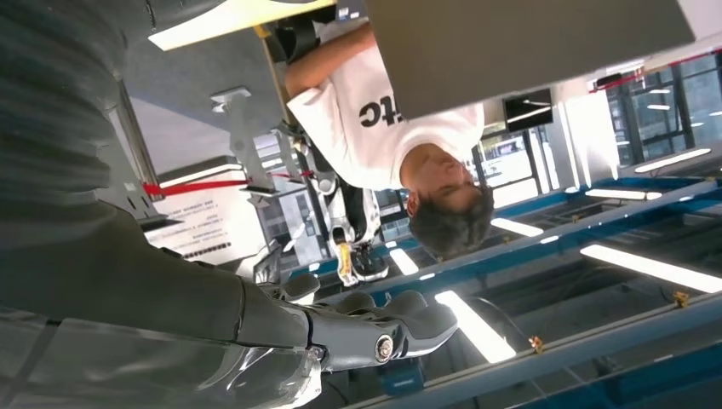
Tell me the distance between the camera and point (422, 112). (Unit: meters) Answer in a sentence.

The depth at point (422, 112) is 0.372 m.

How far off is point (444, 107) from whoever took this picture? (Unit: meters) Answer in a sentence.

From where the picture was taken, point (444, 107) is about 0.375 m away.

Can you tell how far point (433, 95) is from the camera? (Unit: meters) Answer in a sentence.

The camera is separated from point (433, 95) by 0.374 m.

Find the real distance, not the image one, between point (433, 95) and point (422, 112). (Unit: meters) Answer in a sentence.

Going straight from point (433, 95) to point (422, 112) covers 0.022 m.

